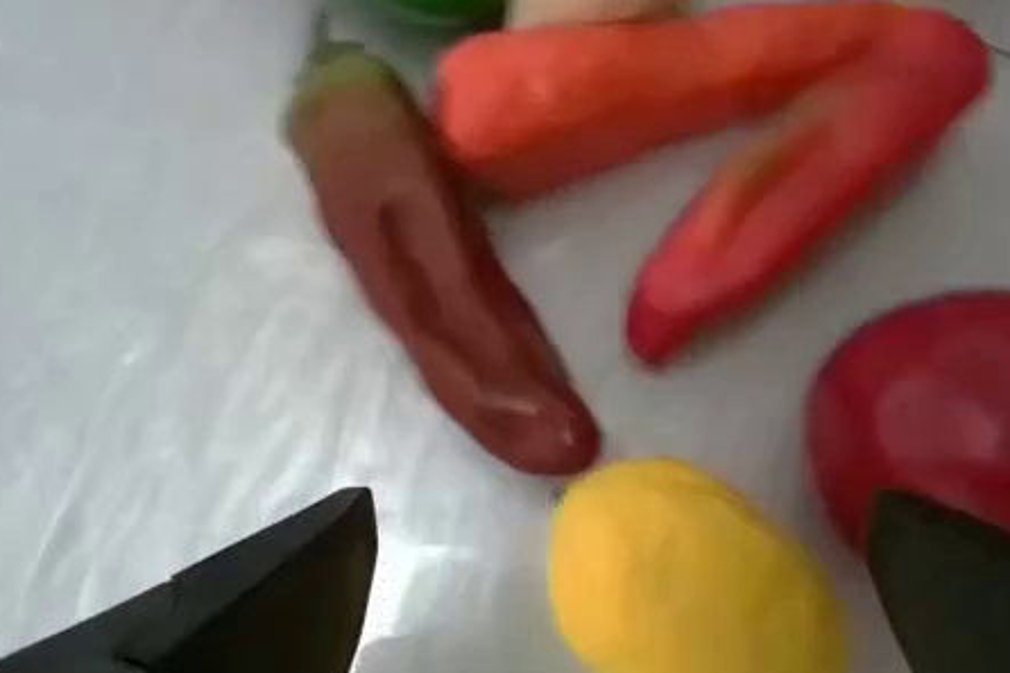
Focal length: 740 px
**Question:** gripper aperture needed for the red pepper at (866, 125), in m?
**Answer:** 0.031 m

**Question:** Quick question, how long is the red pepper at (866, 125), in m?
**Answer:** 0.121 m

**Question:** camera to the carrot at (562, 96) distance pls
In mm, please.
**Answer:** 187 mm

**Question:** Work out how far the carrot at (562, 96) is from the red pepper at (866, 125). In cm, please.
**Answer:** 7.7 cm

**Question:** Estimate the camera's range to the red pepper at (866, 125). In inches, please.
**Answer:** 7.2 in

